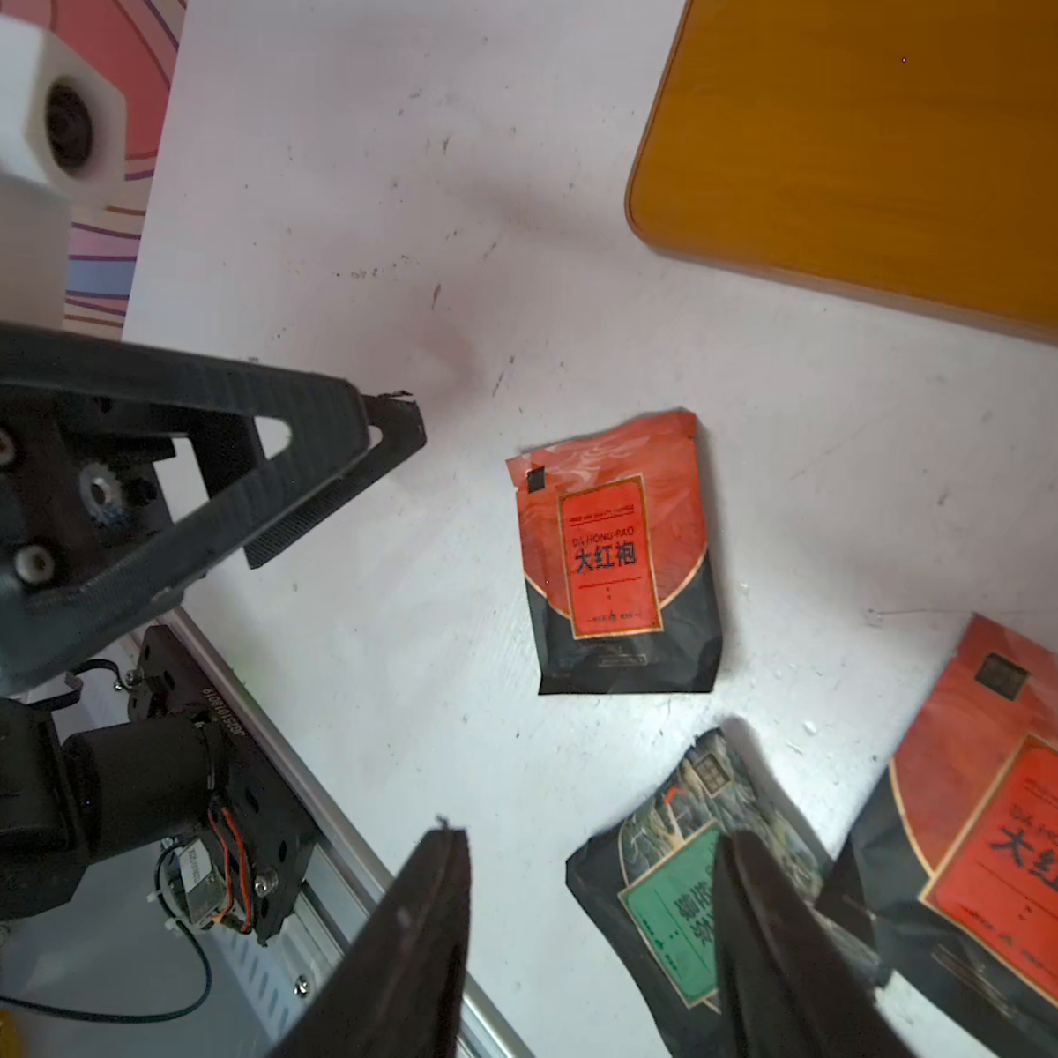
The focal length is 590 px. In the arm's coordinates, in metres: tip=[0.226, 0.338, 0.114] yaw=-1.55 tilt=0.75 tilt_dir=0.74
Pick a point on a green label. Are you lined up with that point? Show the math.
Green label: pixel (667, 901)
Going straight down, the gripper lands at: (781, 728)
Offset right in the image ≈ -0.037 m
Offset up in the image ≈ -0.056 m
Image right, in the arm's axes = (cos(yaw), sin(yaw)) = (cos(-1.55), sin(-1.55)) = (0.021, -1.000)
Image up, in the arm's axes = (-sin(yaw), cos(yaw)) = (1.000, 0.021)
Move = offset right · image right + offset up · image up = -0.037 · (0.021, -1.000) + (-0.056) · (1.000, 0.021) = (-0.057, 0.036) m
Goal = tip + move = (0.226, 0.338) + (-0.057, 0.036) = (0.169, 0.374) m
Length of the move = √((-0.057)² + 0.036²) = 0.067 m
Lined up (within 0.02 m)? 0.067 ≥ 0.02, so no
